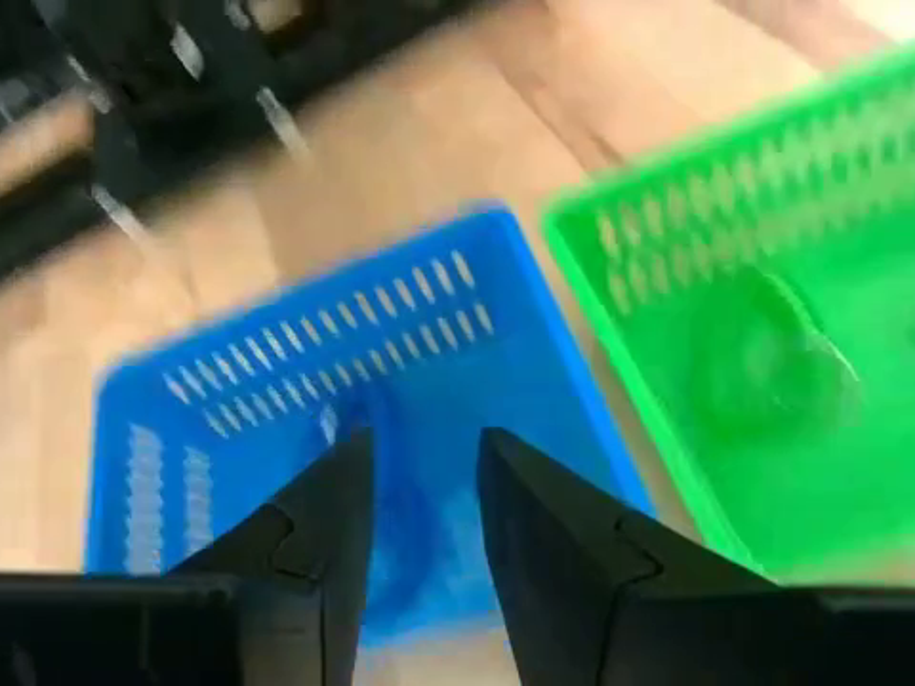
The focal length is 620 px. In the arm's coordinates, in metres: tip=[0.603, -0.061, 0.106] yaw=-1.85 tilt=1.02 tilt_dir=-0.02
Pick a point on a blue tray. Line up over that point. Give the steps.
Blue tray: pixel (414, 345)
Where the gripper would land: (532, 588)
Gap right in the image: about -0.027 m
Gap up in the image: about 0.084 m
Image right, in the arm's axes = (cos(yaw), sin(yaw)) = (cos(-1.85), sin(-1.85)) = (-0.276, -0.961)
Image up, in the arm's axes = (-sin(yaw), cos(yaw)) = (0.961, -0.276)
Move = gap right * image right + gap up * image up = -0.027 * (-0.276, -0.961) + 0.084 * (0.961, -0.276) = (0.088, 0.003) m
Goal = tip + move = (0.603, -0.061) + (0.088, 0.003) = (0.691, -0.058) m
Distance to move = sqrt(0.088^2 + 0.003^2) = 0.088 m
Lined up to begin with (within 0.02 m)? 0.088 >= 0.02, so no
